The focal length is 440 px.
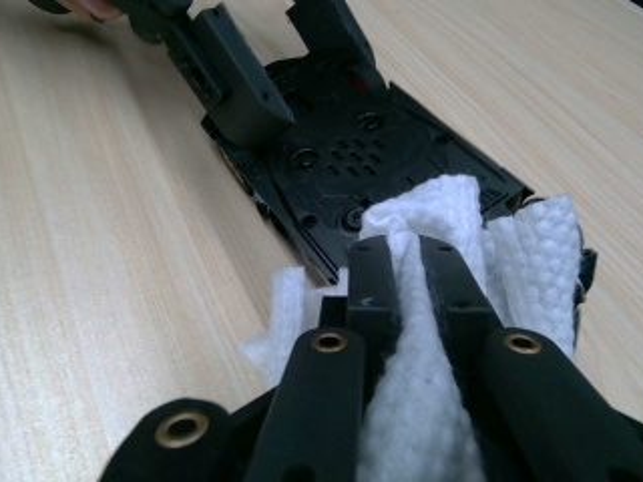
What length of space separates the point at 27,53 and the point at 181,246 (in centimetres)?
13.4

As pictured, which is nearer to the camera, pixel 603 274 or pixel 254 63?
pixel 254 63

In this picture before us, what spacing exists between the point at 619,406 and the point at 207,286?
0.464ft

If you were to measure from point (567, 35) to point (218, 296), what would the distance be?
12.89 inches

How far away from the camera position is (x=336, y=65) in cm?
18.8

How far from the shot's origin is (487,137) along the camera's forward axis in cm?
21.8

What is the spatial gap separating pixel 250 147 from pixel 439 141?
0.069 meters

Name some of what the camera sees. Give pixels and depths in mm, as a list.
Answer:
- white wipe [523, 250]: 93 mm

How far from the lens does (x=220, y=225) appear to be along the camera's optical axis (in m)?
0.162

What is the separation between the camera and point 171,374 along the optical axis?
0.416ft

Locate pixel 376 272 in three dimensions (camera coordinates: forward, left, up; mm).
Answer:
(84, -11, -6)

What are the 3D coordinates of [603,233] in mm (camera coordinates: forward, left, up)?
(186, -127, 3)

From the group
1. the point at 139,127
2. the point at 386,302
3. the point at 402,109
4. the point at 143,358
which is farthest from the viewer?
the point at 139,127

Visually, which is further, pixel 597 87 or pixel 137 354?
pixel 597 87

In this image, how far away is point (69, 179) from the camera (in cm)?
16.6

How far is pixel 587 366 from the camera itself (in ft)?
0.472

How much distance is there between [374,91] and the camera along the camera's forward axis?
0.172m

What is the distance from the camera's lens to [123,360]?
12.8cm
